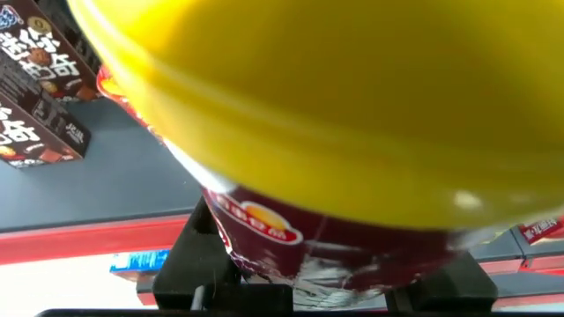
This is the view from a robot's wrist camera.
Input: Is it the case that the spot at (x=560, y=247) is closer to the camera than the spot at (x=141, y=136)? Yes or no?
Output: No
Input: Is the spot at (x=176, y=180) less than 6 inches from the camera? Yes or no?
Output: No
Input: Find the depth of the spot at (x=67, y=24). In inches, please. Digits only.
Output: 13.3
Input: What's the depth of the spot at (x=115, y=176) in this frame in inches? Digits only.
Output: 13.2
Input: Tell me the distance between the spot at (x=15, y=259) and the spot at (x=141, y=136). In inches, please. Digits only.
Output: 7.8
